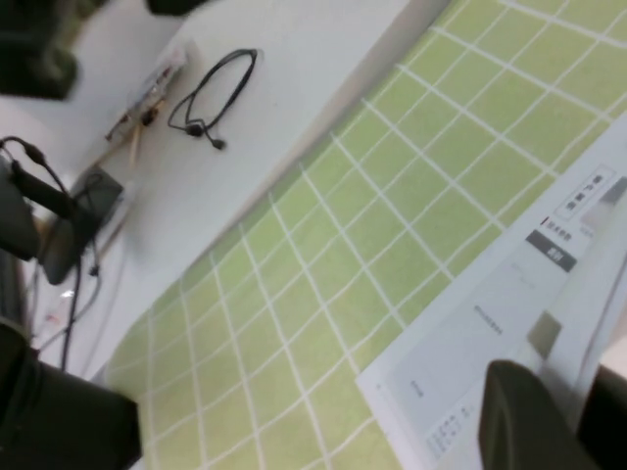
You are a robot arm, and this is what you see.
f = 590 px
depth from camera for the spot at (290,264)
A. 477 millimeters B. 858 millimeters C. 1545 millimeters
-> A
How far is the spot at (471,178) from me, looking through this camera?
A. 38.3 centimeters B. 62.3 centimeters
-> A
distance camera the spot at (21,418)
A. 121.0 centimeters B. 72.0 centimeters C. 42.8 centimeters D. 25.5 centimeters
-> C
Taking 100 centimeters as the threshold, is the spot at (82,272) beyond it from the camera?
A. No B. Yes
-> A
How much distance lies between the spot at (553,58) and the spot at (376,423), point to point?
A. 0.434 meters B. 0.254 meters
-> B
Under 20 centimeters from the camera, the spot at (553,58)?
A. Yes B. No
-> B
